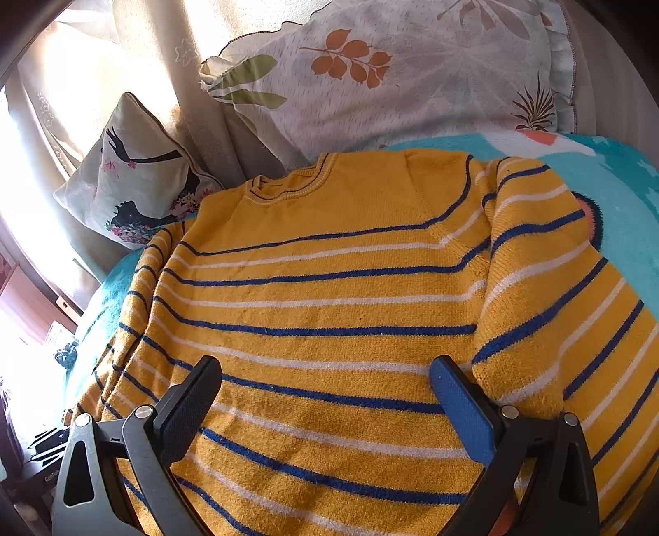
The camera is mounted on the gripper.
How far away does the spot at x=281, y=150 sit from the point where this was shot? 12.6 in
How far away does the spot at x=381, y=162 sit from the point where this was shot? 9.1 in
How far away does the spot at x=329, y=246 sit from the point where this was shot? 7.5 in
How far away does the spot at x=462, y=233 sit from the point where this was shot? 5.7 in
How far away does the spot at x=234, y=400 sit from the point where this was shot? 5.4 in
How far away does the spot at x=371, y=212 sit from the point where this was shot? 7.7 in
